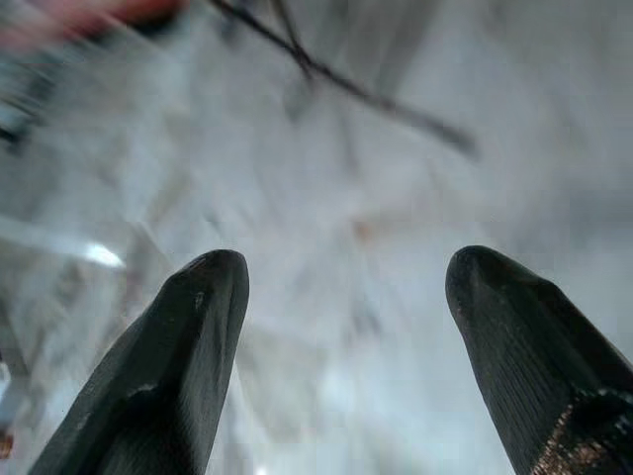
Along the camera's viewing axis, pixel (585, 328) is six centimetres out.
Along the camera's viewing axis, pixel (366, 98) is ninety-eight centimetres out.
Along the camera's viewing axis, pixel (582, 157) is eighty-four centimetres out.
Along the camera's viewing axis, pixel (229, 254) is ten centimetres out.
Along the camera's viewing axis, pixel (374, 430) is eighty-eight centimetres out.
